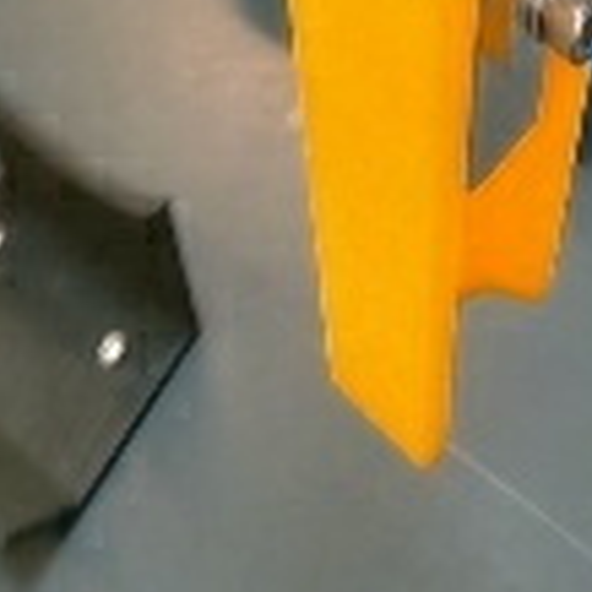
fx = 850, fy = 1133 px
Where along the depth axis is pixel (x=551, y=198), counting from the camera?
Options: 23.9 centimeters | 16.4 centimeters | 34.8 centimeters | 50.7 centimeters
16.4 centimeters
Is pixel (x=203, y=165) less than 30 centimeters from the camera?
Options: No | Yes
No
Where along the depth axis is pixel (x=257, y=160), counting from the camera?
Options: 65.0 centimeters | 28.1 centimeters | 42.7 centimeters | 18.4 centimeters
42.7 centimeters
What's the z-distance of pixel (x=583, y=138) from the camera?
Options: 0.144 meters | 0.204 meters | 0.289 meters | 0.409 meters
0.409 meters
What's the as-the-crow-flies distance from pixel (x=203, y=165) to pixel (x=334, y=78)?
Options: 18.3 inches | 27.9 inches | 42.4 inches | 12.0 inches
12.0 inches
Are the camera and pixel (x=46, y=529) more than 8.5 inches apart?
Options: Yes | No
Yes
